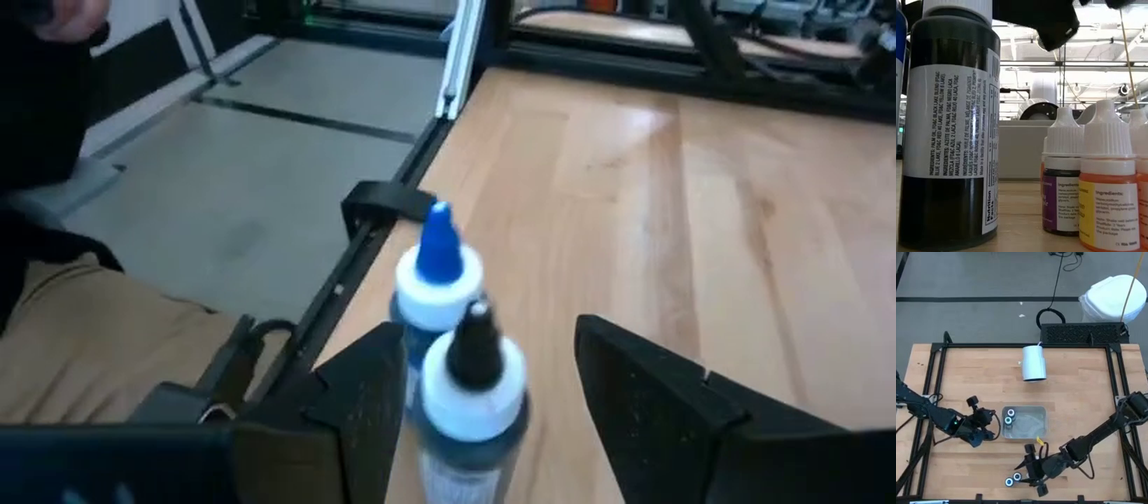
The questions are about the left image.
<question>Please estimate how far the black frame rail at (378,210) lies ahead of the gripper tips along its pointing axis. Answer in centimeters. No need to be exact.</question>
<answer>19</answer>
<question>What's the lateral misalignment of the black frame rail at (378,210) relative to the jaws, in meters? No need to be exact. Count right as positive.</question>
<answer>-0.06</answer>
